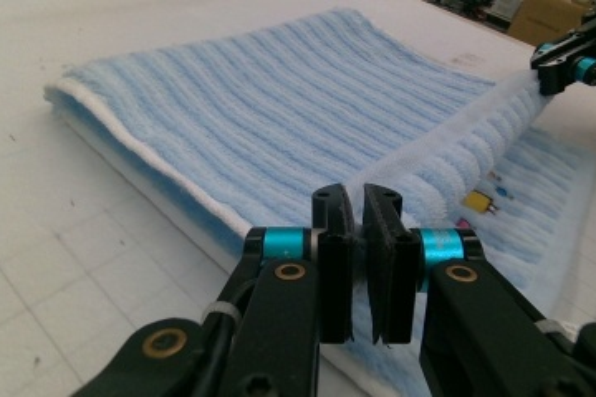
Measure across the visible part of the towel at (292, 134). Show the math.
True size ~ 34.4 cm
Endpoints: (46, 93), (590, 184)
Size in pixels = sqrt((590 - 46)**2 + (184 - 93)**2) = 552 px
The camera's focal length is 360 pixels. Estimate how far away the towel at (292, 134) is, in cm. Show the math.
Depth = focal length * true size / size in pixels = 360 * 34.4 / 552 = 22.4 cm
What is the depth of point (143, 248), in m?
0.144
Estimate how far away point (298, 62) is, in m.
0.278
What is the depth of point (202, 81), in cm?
22.7
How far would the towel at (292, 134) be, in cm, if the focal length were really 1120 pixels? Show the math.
Depth = focal length * true size / size in pixels = 1120 * 34.4 / 552 = 69.8 cm
